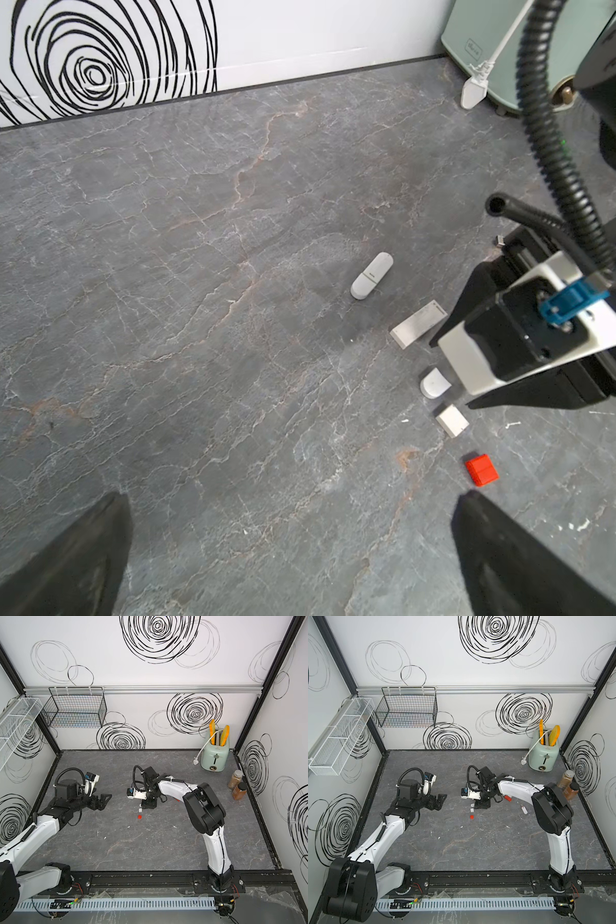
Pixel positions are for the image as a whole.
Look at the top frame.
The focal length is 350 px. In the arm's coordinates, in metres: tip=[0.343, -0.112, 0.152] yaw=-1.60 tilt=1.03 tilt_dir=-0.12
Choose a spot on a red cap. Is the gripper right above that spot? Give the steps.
Red cap: at (481, 470)
Going straight down, the gripper lands at: (256, 525)
Gap right in the picture ≈ 0.161 m
Gap up in the picture ≈ 0.033 m
Picture right, in the arm's axes = (cos(yaw), sin(yaw)) = (cos(-1.60), sin(-1.60)) = (-0.029, -1.000)
Picture up, in the arm's axes = (-sin(yaw), cos(yaw)) = (1.000, -0.029)
Move = gap right × picture right + gap up × picture up = 0.161 × (-0.029, -1.000) + 0.033 × (1.000, -0.029) = (0.028, -0.162) m
Goal = tip + move = (0.343, -0.112) + (0.028, -0.162) = (0.371, -0.274) m
Length of the move = √(0.028² + (-0.162)²) = 0.164 m
Lined up (within 0.02 m)? 0.164 ≥ 0.02, so no
